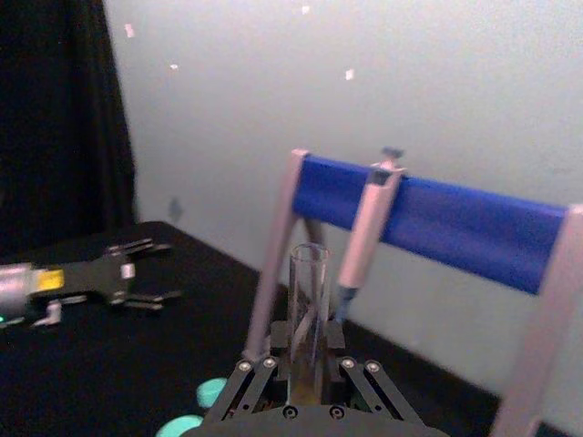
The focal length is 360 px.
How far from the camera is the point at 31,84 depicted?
0.79 meters

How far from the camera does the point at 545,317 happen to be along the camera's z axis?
255mm

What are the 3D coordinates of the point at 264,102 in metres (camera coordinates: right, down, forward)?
(-0.040, -0.189, 0.581)

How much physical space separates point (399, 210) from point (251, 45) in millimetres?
391

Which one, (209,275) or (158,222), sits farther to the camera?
(158,222)

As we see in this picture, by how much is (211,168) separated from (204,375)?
415 mm

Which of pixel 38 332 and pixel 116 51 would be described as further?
pixel 116 51

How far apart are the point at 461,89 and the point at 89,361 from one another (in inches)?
21.32

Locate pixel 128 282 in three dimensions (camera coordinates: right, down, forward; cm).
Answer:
(-17.9, 7.1, 39.8)

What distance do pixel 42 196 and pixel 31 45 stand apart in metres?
0.33

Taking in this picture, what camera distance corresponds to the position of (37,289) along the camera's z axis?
36.3 centimetres

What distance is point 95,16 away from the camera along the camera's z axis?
83.6 cm

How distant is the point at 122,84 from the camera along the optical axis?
0.89 m

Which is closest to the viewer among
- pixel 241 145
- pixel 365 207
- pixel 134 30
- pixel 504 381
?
pixel 365 207

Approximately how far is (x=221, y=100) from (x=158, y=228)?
0.37 metres

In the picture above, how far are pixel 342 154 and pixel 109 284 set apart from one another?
33.5 cm

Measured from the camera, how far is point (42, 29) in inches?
31.00

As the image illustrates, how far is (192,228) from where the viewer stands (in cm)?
83.3

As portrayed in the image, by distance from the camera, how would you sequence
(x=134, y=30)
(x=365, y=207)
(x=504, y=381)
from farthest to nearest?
(x=134, y=30), (x=504, y=381), (x=365, y=207)

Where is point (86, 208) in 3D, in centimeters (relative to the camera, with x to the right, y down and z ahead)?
(-53.2, -2.6, 93.8)

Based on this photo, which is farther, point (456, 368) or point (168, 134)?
point (168, 134)

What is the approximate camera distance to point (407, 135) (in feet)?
1.41

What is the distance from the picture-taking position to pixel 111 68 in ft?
2.87
